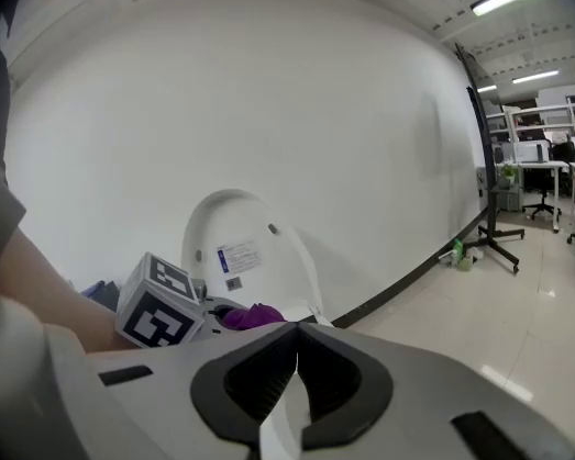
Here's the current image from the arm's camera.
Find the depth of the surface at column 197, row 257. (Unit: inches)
Maybe 19.4 in.

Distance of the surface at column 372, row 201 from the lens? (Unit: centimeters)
90.0 cm, roughly.

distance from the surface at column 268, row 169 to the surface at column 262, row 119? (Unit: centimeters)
I'd say 23.7 cm.

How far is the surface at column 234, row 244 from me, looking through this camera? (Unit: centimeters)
Somewhere near 54.5 cm.

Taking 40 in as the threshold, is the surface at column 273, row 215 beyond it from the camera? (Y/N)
N

